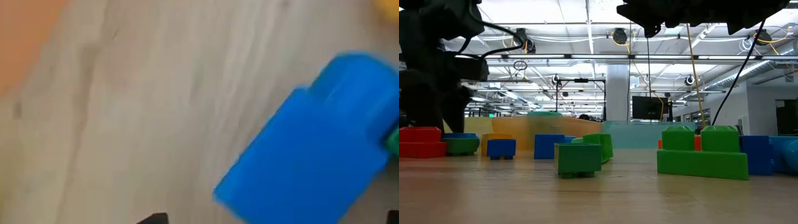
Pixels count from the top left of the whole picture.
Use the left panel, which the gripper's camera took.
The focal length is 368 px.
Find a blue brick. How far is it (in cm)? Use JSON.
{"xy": [312, 173], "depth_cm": 10.6}
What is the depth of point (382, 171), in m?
0.13
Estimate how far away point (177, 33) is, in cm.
13.8
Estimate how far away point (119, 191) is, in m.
0.14
